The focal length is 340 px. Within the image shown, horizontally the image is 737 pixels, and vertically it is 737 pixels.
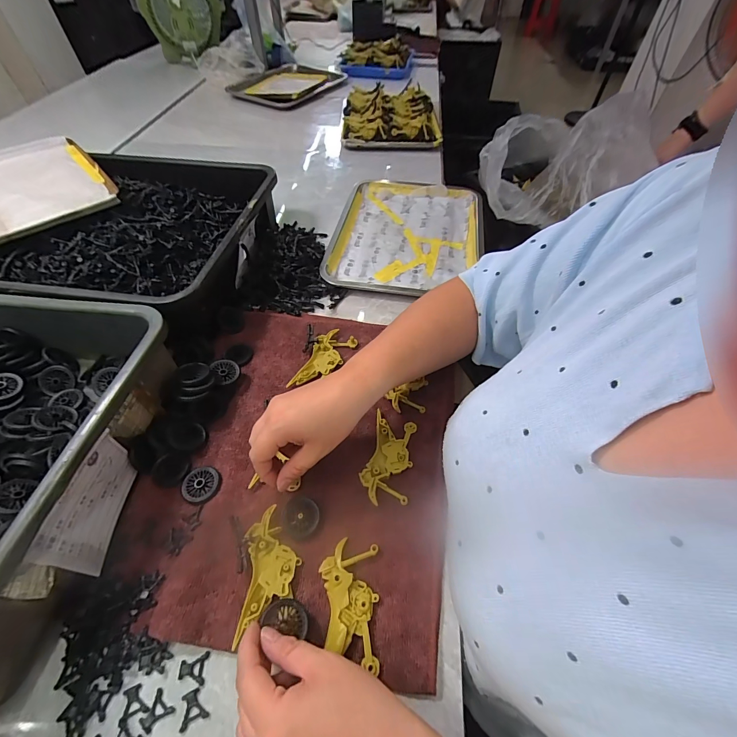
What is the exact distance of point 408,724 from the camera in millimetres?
207

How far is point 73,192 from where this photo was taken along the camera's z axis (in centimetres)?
56.9

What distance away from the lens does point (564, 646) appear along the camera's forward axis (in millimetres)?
176

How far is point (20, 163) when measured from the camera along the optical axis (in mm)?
603

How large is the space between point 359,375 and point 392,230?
43.6 centimetres

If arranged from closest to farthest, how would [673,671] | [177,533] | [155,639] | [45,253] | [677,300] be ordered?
[673,671] → [677,300] → [155,639] → [177,533] → [45,253]

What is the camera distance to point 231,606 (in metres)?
0.292

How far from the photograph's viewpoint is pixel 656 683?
0.144 m

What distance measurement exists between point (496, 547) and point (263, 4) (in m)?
1.771

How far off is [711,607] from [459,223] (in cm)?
65.6

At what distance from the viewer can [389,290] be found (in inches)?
20.93

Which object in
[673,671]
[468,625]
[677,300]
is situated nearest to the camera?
[673,671]

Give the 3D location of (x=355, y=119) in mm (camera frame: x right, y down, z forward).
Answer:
(-31, -645, 905)

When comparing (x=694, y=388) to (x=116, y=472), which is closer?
(x=694, y=388)

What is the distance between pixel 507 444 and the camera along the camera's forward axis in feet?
0.811

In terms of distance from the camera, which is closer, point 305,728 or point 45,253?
point 305,728

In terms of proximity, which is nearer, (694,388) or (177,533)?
(694,388)

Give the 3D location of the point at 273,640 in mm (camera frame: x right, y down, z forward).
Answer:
(-69, 199, 247)

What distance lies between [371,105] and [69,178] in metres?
0.713

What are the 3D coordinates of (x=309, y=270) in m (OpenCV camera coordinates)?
(-0.093, -0.154, 0.549)

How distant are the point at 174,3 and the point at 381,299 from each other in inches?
59.34

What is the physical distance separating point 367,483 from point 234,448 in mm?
153

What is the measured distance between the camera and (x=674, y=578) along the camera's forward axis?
0.148 metres
